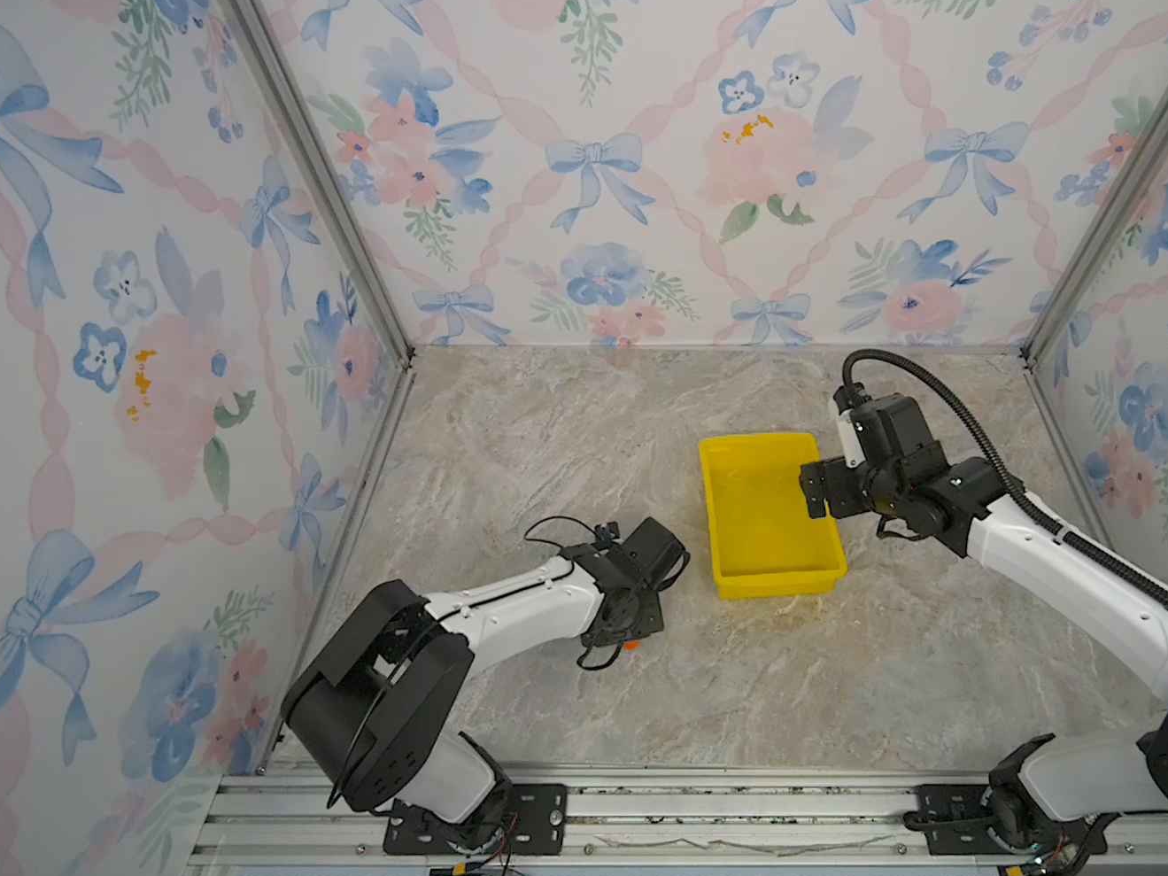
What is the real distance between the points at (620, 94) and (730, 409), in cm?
52.0
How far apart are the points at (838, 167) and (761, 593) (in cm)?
63.4
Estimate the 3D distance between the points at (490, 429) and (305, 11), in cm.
61.6
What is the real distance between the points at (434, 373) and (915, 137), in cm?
88.2
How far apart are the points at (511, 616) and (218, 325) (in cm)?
54.6
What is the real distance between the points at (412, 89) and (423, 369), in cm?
48.2
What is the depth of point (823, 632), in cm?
89.8
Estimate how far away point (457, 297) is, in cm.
117.5
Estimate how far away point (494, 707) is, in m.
0.837
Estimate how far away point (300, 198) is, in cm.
95.8
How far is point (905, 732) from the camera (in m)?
0.821
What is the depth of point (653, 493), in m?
1.030
